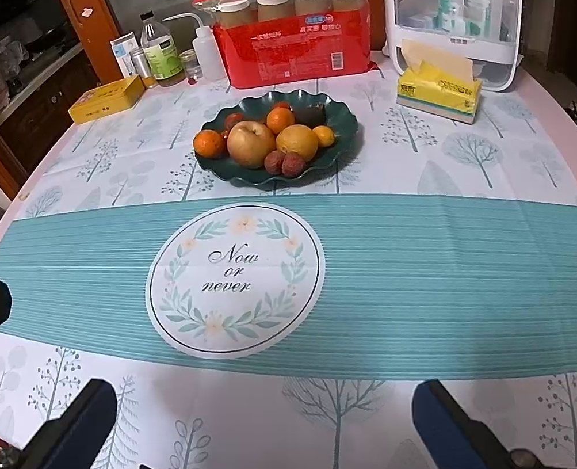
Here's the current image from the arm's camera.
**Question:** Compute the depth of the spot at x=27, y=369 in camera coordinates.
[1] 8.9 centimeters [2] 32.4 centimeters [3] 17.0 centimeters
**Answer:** 2

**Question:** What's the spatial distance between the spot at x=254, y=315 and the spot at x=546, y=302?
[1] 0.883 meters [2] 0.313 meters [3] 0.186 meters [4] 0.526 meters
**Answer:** 2

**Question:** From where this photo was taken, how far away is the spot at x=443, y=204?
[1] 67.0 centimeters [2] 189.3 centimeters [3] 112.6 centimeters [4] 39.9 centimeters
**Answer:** 4

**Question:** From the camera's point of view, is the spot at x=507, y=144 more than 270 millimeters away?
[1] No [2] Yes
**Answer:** 2

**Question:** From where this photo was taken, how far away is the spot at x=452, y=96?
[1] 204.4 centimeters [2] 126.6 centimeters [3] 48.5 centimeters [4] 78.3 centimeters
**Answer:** 3

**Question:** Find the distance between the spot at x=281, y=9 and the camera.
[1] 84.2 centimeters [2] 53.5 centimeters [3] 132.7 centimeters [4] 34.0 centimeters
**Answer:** 2

